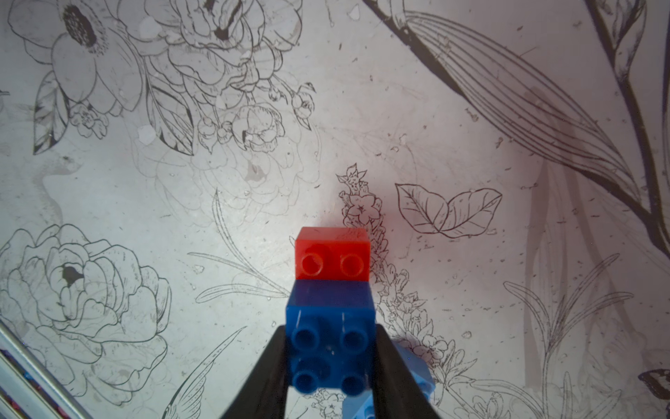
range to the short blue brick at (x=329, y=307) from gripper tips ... 2 cm
